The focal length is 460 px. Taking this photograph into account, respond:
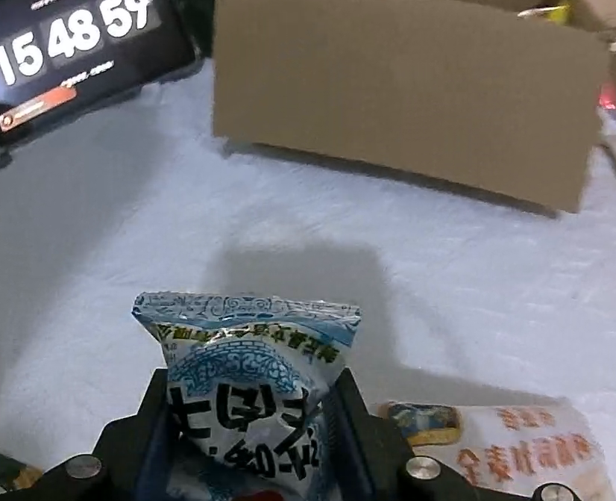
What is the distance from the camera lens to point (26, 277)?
0.265 metres

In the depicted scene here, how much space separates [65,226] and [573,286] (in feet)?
1.128

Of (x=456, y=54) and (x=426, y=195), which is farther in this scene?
(x=426, y=195)

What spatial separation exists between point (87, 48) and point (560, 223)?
469 mm

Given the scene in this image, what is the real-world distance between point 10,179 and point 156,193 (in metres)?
0.162

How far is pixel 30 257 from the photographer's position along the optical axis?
0.915 ft

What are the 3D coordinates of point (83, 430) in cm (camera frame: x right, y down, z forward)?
(-10.6, 8.7, 19.0)

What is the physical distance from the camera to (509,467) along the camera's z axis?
5.94 inches

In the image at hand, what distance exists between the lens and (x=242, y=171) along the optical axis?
33.7 cm

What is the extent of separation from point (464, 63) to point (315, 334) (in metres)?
0.224

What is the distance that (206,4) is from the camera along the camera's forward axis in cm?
46.7

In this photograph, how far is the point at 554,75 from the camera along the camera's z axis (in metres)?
0.241

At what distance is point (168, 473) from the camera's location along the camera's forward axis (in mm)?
90

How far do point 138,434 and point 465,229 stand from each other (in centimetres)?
24.6

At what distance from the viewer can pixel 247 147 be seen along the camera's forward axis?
1.184ft

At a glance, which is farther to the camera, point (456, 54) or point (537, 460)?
point (456, 54)

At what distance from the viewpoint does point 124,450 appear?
76mm

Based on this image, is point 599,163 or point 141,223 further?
point 599,163

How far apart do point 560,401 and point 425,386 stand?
7.1 cm

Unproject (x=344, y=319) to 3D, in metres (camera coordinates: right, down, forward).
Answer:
(0.009, 0.016, 0.107)

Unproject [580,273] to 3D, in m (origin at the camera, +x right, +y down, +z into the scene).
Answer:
(0.170, 0.013, 0.249)

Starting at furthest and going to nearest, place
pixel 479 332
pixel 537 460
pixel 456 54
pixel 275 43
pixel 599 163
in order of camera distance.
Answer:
pixel 599 163
pixel 275 43
pixel 456 54
pixel 479 332
pixel 537 460

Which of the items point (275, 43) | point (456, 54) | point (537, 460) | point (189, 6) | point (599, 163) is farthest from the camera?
point (189, 6)
